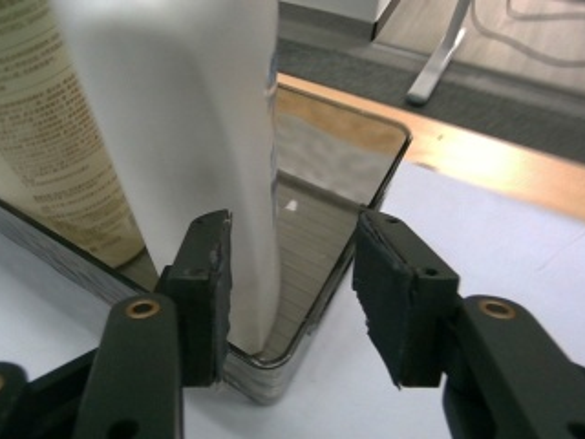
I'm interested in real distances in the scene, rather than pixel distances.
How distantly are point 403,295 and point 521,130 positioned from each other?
1.439 meters

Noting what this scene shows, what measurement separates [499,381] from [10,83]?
0.556ft

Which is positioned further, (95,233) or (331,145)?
(331,145)

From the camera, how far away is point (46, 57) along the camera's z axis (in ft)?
0.457

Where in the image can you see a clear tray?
[348, 247]

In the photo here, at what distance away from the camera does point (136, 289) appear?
6.23 inches

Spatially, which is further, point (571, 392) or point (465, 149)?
point (465, 149)

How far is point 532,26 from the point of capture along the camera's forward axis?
1.673 m

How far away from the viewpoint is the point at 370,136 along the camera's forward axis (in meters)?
0.244

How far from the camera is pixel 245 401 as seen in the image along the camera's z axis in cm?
20.7

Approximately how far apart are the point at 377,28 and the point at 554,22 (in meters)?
0.722

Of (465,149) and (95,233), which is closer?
(95,233)

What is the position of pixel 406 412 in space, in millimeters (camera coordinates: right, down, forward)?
(58, 99, 209)

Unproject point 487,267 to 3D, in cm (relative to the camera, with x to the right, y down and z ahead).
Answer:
(12.3, 3.1, 26.3)

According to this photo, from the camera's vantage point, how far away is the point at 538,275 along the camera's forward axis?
26.2 centimetres

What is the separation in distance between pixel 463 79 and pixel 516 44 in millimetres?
339

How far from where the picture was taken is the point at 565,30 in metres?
1.659

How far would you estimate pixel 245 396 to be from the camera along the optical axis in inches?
8.17
